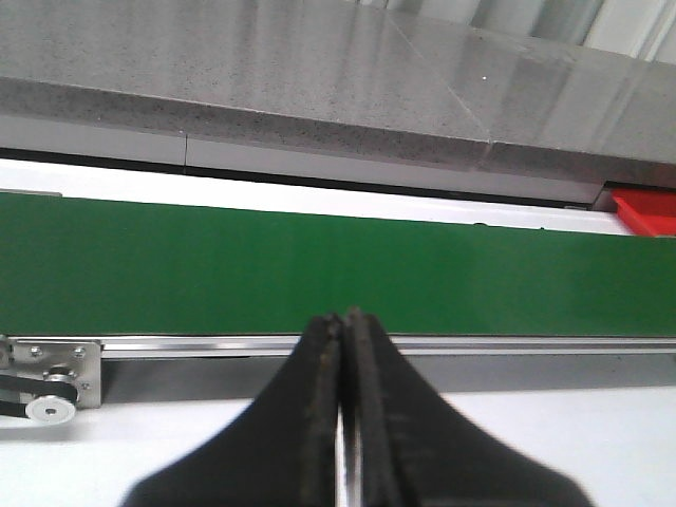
Prompt: distance camera the spot at (323, 409)
(Unit: centimeters)
Response: 7.8

Prompt: Let me know how far beyond the spot at (220, 407) the spot at (627, 265) sits along the viewing direction. (Unit: centimeters)
Response: 13.8

Prompt: Find the depth of the spot at (305, 195). (Unit: centimeters)
Response: 64.0

Prompt: Which one is farther, camera-wise: the spot at (469, 106) or the spot at (477, 278)?
Response: spot at (469, 106)

Prompt: How far back from the lens is the spot at (594, 241), in centimeters?
Response: 55.0

